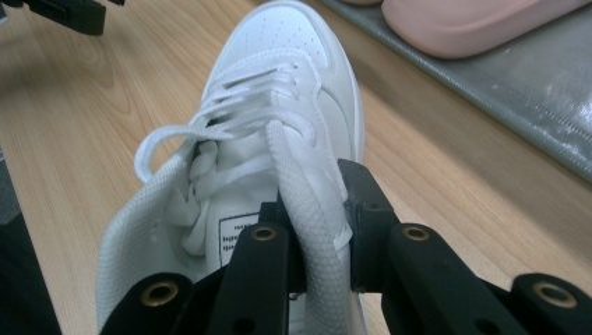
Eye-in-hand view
**am i right that the spot at (485, 224) is further from camera than the collar at (307, 210)**
yes

**am i right that the spot at (560, 243) is further from camera than the spot at (377, 110)**
no

**am i right that the spot at (374, 286) is further from camera than the spot at (34, 84)**
no

**am i right that the spot at (62, 292) is further from camera than the spot at (39, 295)**
no

**Please determine how far apart the spot at (560, 243) and the collar at (307, 210) are. I need it in inches.**
7

**Say how far the spot at (39, 295) is from the spot at (62, 292). I need it in inches.**
4

